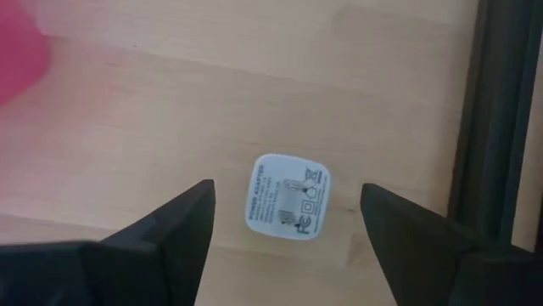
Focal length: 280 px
(1) Find the white power adapter. Give the pixel, then the depth in cm.
Solution: 288,197, 13 cm
